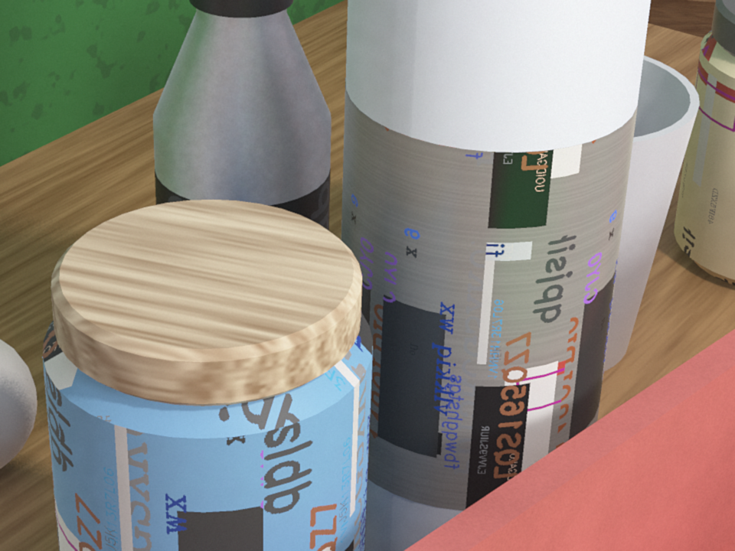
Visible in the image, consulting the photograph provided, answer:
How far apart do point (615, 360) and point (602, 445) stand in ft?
0.55

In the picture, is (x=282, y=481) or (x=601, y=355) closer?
(x=282, y=481)

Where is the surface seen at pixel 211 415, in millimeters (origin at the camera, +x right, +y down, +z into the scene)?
(-34, 31, 358)

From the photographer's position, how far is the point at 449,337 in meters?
0.42

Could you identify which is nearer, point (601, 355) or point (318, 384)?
point (318, 384)

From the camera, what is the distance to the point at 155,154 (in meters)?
0.48

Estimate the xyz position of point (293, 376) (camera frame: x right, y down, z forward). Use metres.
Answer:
(-0.016, 0.022, 0.361)

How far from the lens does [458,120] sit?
390 mm

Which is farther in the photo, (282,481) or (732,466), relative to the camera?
(732,466)

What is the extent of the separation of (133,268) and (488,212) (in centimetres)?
8.8

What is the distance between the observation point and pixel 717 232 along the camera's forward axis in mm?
625

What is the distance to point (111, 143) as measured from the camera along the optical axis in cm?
72.6

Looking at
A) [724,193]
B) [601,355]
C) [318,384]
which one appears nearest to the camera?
[318,384]

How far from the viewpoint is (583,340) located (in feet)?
1.42

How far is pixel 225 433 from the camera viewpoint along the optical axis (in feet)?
1.17

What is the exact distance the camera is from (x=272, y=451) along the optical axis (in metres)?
0.36

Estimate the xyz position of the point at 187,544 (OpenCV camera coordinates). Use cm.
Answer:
(-4.1, 6.1, 37.2)

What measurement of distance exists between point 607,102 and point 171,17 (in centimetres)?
40.7

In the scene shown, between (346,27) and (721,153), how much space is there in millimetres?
292

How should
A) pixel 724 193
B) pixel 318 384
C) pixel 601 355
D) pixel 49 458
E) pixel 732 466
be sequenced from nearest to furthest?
pixel 318 384 < pixel 601 355 < pixel 732 466 < pixel 49 458 < pixel 724 193

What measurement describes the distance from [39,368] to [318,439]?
22.8 centimetres

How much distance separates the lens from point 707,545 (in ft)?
1.60

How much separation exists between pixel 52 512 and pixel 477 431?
148 millimetres
